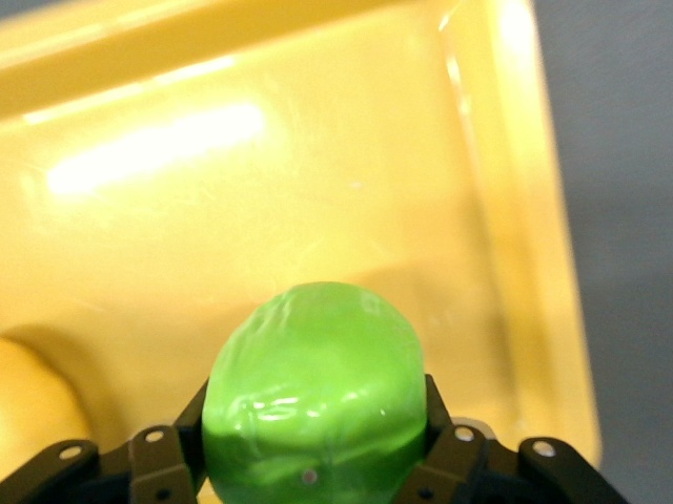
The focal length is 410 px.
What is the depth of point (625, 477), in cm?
21.5
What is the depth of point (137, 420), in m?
0.22
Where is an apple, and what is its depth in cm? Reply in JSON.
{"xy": [317, 378], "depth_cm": 10.5}
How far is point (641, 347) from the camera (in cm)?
20.2
